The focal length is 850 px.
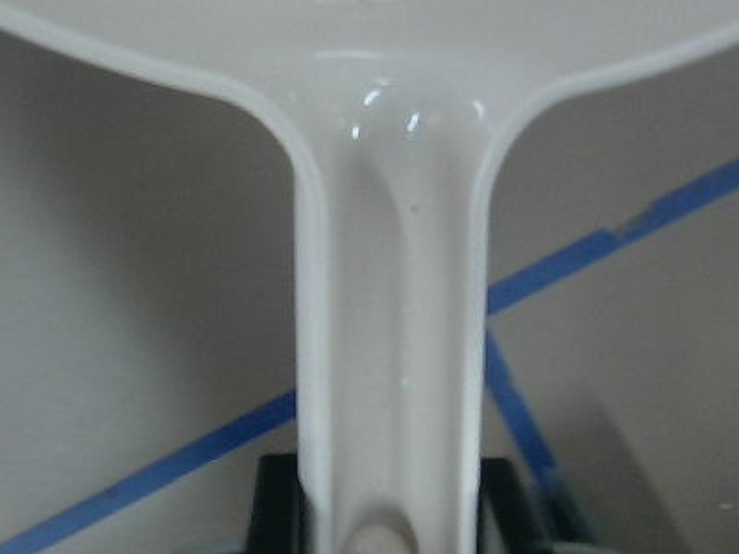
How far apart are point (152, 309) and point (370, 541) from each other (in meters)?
0.143

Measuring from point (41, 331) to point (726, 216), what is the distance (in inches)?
8.78

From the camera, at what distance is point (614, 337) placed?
290 mm

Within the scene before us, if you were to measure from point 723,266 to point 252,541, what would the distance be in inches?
8.69

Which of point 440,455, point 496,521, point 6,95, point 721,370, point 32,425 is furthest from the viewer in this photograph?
point 721,370

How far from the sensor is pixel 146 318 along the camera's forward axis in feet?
0.879

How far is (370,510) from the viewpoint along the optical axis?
0.148m

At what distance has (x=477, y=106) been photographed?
0.462ft

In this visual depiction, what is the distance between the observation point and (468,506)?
0.474 feet

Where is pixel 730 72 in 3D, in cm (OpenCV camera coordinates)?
(11.1, -6.3, 27.1)

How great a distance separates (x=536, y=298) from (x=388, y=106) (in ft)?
0.506

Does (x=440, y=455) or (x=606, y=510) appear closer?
(x=440, y=455)

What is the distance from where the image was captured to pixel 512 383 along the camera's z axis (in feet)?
0.950

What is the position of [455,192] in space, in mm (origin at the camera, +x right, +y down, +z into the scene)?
(14, -14, 142)

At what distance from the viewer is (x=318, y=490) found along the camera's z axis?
14.4 cm

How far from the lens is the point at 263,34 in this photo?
14.5 centimetres

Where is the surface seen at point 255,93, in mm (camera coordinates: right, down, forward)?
(-18, -29, 133)

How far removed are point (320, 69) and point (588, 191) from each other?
156mm

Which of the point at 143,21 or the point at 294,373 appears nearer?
the point at 143,21

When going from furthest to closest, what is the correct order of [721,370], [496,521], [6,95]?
[721,370], [6,95], [496,521]

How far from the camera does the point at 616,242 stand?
0.281 m

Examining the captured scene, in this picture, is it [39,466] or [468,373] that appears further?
[39,466]

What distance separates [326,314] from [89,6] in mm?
62
